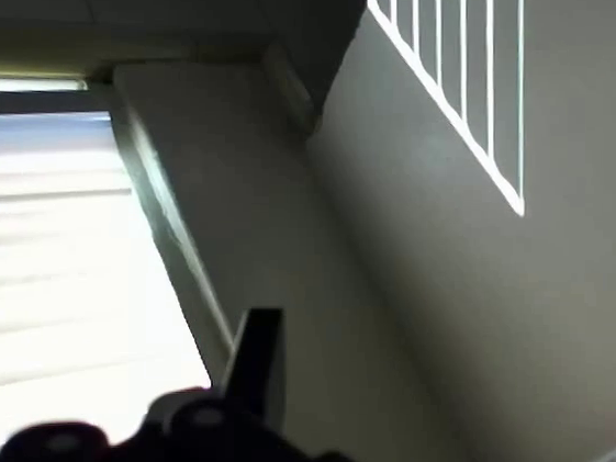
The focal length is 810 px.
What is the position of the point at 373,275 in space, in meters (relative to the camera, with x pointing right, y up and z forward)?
(0.031, -0.021, 0.379)

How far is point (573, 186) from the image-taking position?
0.897 feet

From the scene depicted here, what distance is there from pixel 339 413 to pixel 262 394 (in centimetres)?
20.7

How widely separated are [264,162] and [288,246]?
56 millimetres

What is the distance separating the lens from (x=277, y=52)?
47.7cm

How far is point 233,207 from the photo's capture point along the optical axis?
0.388 meters

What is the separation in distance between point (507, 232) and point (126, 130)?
20.7 cm

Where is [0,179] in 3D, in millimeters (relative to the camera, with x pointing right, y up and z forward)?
(-132, 22, 355)

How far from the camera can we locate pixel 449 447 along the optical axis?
1.079 ft

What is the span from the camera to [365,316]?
0.364 metres

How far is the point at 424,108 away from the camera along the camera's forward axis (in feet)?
1.117

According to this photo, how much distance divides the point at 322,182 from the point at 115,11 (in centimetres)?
15.1

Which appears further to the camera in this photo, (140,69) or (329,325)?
(140,69)

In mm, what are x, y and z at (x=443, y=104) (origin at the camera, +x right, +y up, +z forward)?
(56, 52, 330)

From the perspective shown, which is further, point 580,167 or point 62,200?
point 62,200

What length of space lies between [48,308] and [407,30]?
0.619 feet

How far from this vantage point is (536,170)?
0.288m

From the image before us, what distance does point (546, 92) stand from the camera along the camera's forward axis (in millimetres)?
282

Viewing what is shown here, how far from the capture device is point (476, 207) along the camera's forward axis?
317 millimetres

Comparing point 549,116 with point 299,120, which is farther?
point 299,120

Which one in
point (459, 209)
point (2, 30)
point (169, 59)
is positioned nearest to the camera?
point (459, 209)

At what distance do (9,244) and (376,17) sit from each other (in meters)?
0.186

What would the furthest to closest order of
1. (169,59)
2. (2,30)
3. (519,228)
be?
1. (169,59)
2. (2,30)
3. (519,228)
